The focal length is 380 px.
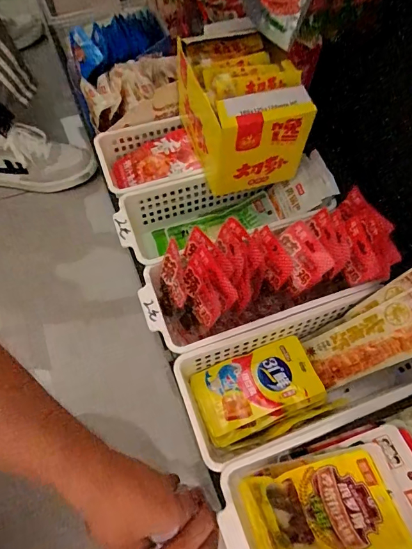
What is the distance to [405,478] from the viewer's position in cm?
33.5

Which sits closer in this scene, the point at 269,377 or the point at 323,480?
the point at 323,480

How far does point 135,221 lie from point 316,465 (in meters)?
0.405

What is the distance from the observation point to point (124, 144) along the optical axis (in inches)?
24.24

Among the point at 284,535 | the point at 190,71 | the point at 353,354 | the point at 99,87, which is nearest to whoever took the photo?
the point at 284,535

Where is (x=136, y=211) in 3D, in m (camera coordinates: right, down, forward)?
(-0.104, -0.095, 0.566)

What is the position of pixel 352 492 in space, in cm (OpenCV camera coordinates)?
(14.1, 20.9, 36.2)

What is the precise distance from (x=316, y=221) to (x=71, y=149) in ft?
1.839

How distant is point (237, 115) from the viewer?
43.8 centimetres

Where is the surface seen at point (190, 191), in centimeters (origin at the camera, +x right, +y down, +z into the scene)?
(-2.3, -12.7, 57.6)

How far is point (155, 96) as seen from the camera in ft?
1.932

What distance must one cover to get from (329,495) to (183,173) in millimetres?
438

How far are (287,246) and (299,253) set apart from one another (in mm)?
18

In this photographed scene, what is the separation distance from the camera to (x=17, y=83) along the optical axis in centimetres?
69.5

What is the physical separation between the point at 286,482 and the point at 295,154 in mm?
407

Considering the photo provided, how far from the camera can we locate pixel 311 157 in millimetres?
556

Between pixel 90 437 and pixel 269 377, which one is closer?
pixel 90 437

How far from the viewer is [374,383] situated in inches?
19.53

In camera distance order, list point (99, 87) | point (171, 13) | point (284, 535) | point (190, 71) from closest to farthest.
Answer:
point (284, 535)
point (190, 71)
point (99, 87)
point (171, 13)

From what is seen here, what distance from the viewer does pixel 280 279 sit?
0.461 m

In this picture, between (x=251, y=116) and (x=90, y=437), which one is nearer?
(x=90, y=437)

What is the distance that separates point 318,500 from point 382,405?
0.118 m

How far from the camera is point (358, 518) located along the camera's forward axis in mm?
358
